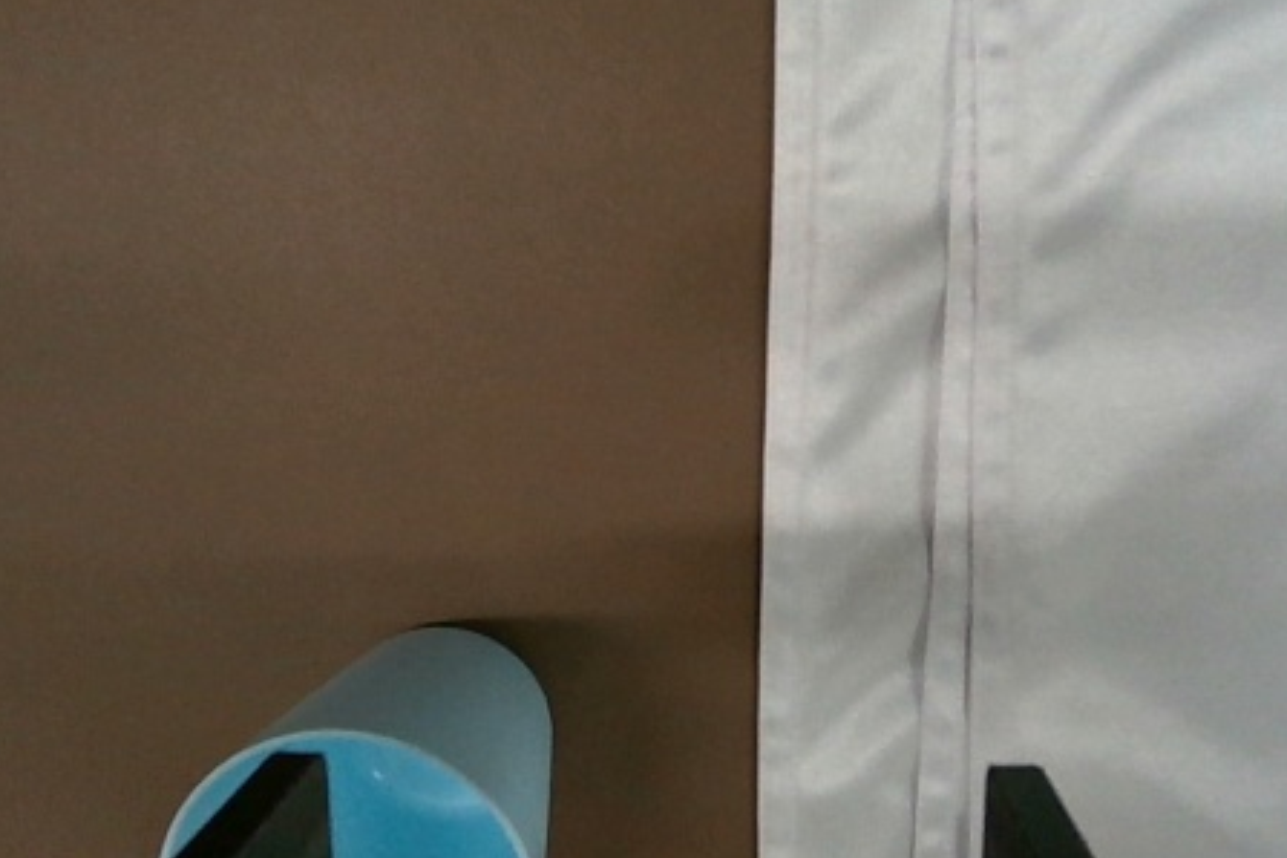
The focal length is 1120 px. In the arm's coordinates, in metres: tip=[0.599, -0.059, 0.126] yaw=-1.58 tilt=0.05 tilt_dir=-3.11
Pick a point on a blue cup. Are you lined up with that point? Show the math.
Blue cup: at (436, 726)
Where the gripper would land: (688, 563)
Error right in the picture ≈ -0.050 m
Error up in the picture ≈ -0.015 m
Picture right, in the arm's axes = (cos(yaw), sin(yaw)) = (cos(-1.58), sin(-1.58)) = (-0.009, -1.000)
Picture up, in the arm's axes = (-sin(yaw), cos(yaw)) = (1.000, -0.009)
Move = error right · picture right + error up · picture up = -0.050 · (-0.009, -1.000) + (-0.015) · (1.000, -0.009) = (-0.015, 0.050) m
Goal = tip + move = (0.599, -0.059) + (-0.015, 0.050) = (0.584, -0.009) m
Distance to move = √((-0.015)² + 0.050²) = 0.052 m
Lined up (within 0.02 m)? 0.052 ≥ 0.02, so no
